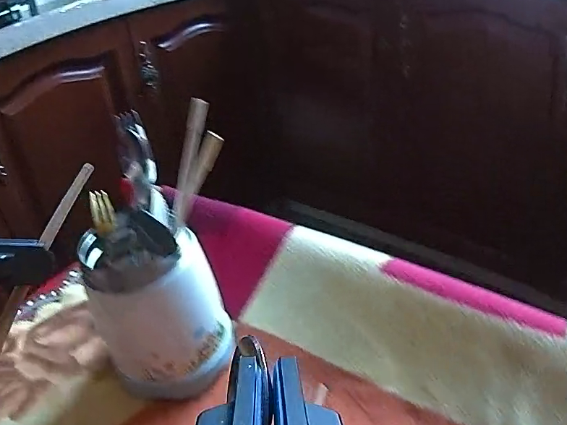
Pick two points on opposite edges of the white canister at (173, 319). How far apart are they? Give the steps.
Physical size ≈ 9.6 cm
Edges: (109, 351), (220, 296)
Size in pixels = √((220 - 109)² + (351 - 296)²) = 124 px
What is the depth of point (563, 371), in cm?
25.3
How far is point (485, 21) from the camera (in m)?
0.701
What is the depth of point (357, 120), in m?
1.067
